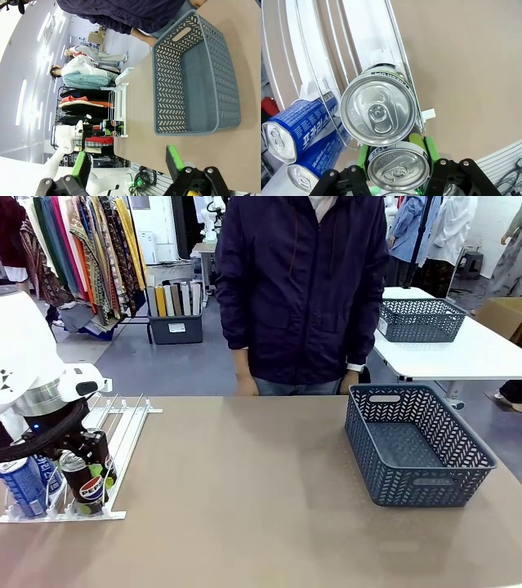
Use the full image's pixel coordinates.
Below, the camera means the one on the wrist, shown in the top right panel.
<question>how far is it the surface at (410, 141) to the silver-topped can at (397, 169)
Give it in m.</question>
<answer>0.026 meters.</answer>
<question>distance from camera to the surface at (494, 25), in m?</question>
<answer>0.205 meters.</answer>
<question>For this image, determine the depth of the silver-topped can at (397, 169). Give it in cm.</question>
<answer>11.6 centimeters.</answer>
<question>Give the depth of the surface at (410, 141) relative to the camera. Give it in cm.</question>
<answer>12.1 centimeters.</answer>
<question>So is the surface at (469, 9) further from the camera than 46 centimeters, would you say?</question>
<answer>No.</answer>
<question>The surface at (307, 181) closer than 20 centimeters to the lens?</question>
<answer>Yes.</answer>
